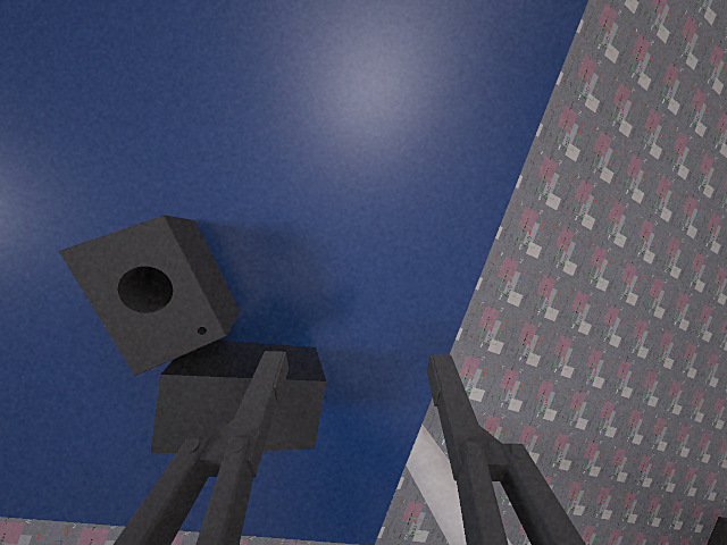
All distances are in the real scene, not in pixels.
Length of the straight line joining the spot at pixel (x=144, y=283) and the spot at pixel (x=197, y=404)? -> 7.2 cm.
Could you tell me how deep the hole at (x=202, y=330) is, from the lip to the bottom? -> 0.5 cm.
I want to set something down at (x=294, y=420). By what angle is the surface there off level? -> 0°.
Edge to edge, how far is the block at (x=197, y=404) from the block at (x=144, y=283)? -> 0.4 cm.
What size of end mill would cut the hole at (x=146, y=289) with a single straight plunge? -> 2.2 cm.
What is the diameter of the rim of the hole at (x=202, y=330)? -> 0.4 cm.
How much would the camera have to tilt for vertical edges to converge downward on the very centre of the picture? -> 17°.
